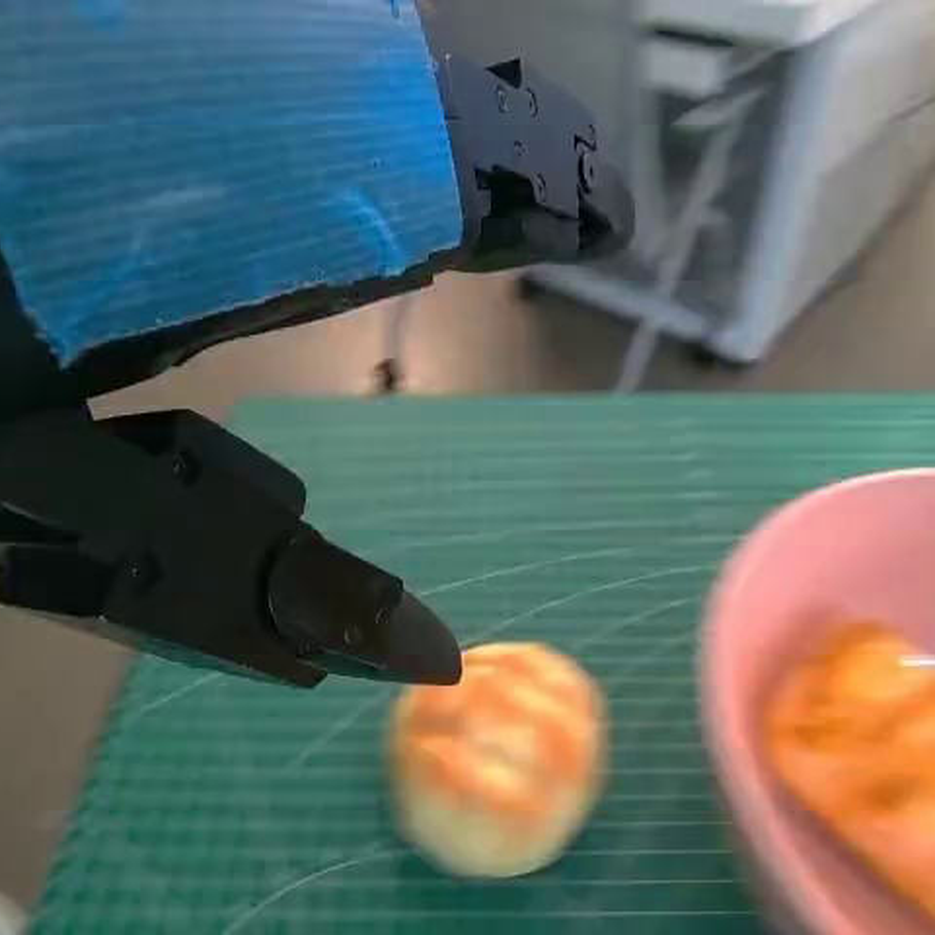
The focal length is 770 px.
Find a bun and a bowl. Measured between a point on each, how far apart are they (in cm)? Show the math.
Bun: at (497, 756), depth ≈ 23.6 cm
Bowl: at (873, 587), depth ≈ 27.4 cm
Offset in the image plane ≈ 14.4 cm
Depth offset = 27.4 - 23.6 = 3.8 cm
Straight-line distance = √(offset in the image plane² + depth offset²) = √(14.4² + 3.8²) = 14.9 cm
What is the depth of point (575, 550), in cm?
37.0
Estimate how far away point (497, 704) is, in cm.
24.7
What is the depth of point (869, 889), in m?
0.224
